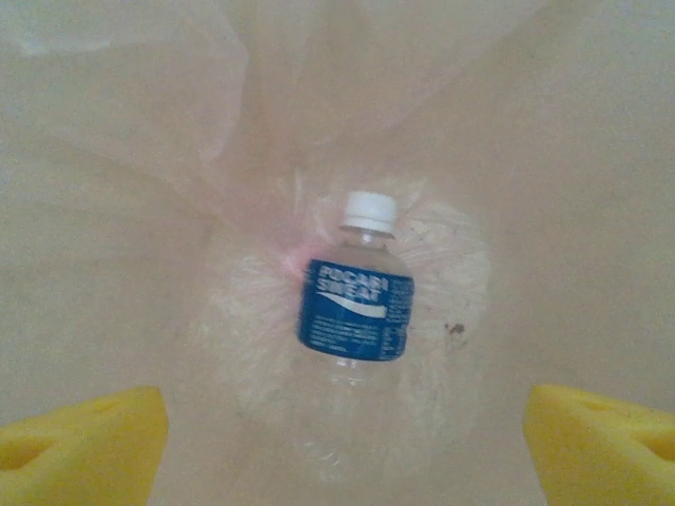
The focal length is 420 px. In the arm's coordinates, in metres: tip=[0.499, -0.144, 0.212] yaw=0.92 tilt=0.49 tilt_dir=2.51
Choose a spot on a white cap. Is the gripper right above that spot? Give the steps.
White cap: at (371, 211)
Where the gripper would land: (347, 317)
Offset right in the picture ≈ 0.015 m
Offset up in the picture ≈ 0.065 m
Picture right, in the arm's axes = (cos(yaw), sin(yaw)) = (cos(0.92), sin(0.92)) = (0.606, 0.796)
Picture up, in the arm's axes = (-sin(yaw), cos(yaw)) = (-0.796, 0.606)
Move = offset right · picture right + offset up · picture up = 0.015 · (0.606, 0.796) + 0.065 · (-0.796, 0.606) = (-0.043, 0.051) m
Goal = tip + move = (0.499, -0.144) + (-0.043, 0.051) = (0.456, -0.093) m
Distance to move = √((-0.043)² + 0.051²) = 0.067 m
Lined up (within 0.02 m)? 0.067 ≥ 0.02, so no
